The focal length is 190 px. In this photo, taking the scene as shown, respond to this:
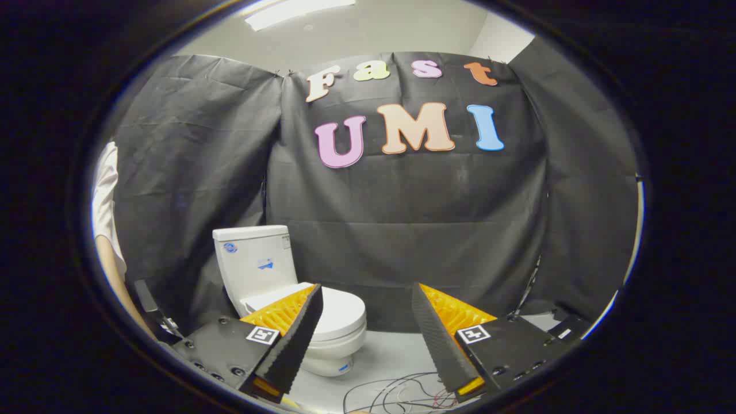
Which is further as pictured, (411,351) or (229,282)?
(411,351)

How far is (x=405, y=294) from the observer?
848mm

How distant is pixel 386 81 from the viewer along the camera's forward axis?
2.528ft

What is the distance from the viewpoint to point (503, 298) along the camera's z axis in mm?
722

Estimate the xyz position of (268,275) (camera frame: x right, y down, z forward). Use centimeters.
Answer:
(-43.0, 29.0, 65.6)

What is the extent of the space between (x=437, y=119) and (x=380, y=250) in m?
0.768

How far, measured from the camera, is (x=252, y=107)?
78.7 cm

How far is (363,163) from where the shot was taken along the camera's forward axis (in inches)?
33.96

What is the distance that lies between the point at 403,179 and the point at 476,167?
1.149 ft

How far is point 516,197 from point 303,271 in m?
1.200

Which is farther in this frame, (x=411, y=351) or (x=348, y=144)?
(x=348, y=144)

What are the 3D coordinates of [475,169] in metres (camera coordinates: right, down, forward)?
(0.464, -0.233, 0.735)

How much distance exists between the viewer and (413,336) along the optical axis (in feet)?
2.417

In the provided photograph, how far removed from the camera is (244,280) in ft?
1.787

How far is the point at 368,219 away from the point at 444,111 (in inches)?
28.09

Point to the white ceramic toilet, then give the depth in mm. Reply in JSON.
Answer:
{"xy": [276, 282], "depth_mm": 688}

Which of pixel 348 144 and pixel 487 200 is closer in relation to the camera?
pixel 487 200

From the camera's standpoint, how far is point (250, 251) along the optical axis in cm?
59.8
